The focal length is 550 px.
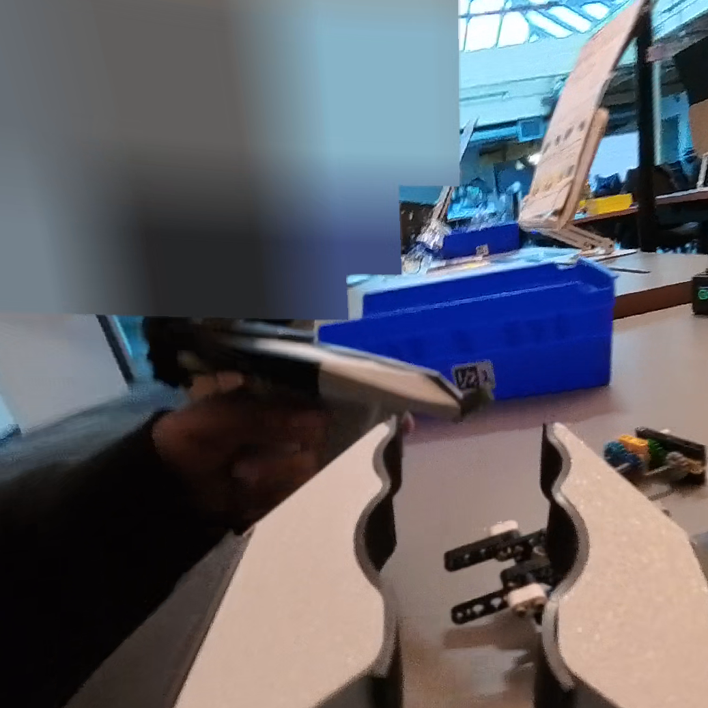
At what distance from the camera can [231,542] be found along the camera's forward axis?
94 mm

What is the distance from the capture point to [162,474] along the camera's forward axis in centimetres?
30.8

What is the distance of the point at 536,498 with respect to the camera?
0.33 meters

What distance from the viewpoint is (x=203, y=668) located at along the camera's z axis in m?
0.07

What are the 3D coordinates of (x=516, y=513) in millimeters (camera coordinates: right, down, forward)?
(103, 100, 322)

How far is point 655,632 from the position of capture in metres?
0.06

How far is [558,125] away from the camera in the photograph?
4.627 feet

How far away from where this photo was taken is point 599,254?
128.9cm

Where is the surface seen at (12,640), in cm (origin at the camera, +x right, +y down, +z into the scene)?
(-16.6, 14.6, 29.3)

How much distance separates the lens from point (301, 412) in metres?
0.28

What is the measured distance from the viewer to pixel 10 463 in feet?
12.21

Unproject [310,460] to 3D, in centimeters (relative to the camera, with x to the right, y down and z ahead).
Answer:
(-2.1, 5.9, 30.4)
